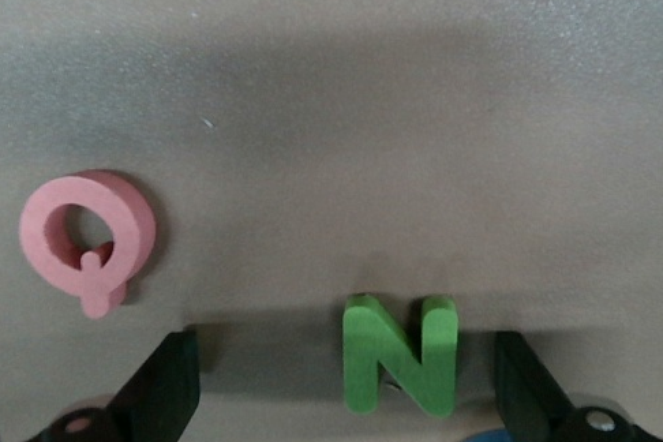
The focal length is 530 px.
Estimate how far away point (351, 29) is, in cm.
12.7
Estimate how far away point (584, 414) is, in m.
0.102
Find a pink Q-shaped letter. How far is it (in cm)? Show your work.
Pixel: (96, 276)
Edges: (48, 282), (131, 184)
Size in pixels = √((131 − 48)² + (282 − 184)²) = 128 px
Physical size ≈ 3.5 cm
Depth = focal length × physical size ÷ size in pixels = 530 × 3.5 ÷ 128 = 14.5 cm
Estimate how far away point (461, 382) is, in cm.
14.3
